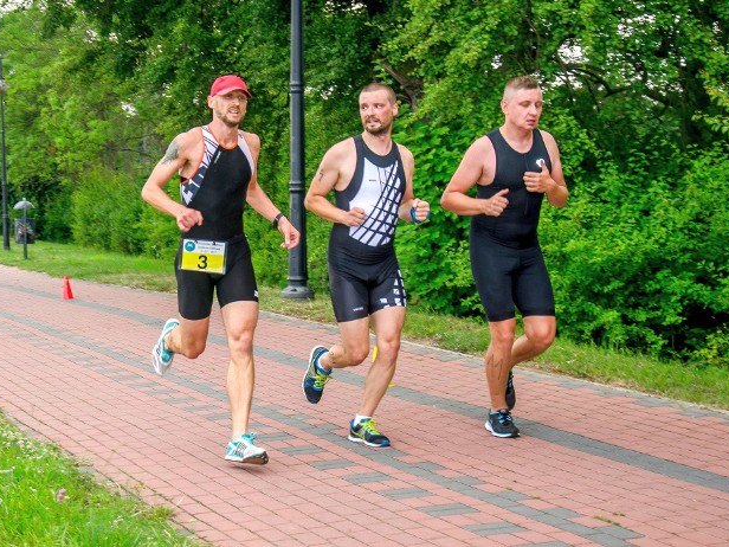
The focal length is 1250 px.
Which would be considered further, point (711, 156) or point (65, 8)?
point (65, 8)

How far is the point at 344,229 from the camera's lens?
7797 millimetres

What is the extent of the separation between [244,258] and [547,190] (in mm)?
1926

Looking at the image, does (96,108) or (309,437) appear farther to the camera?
(96,108)

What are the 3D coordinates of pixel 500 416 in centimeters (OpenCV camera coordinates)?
(88, 92, 809)

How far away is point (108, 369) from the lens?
10.8m

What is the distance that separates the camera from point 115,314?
1547 cm

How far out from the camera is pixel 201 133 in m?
7.37

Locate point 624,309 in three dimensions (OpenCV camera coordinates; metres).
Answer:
(2.65, 0.37, 12.77)

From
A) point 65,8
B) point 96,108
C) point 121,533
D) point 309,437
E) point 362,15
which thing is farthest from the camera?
point 96,108

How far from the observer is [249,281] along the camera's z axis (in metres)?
7.50

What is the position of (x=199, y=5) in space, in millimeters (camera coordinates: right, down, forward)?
(-3111, -5051, 23581)

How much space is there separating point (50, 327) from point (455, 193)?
24.5 ft

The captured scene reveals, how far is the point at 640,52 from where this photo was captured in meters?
13.5

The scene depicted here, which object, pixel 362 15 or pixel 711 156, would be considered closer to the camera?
pixel 711 156

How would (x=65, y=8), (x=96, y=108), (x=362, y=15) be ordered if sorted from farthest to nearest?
(x=96, y=108)
(x=65, y=8)
(x=362, y=15)

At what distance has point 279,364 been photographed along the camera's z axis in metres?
11.2

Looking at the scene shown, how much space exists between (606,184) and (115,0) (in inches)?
579

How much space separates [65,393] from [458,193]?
361 cm

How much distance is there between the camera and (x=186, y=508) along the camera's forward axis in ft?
20.4

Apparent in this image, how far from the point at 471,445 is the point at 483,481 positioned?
3.15 feet

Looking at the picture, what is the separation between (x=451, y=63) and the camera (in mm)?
13655

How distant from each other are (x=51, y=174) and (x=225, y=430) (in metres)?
40.9
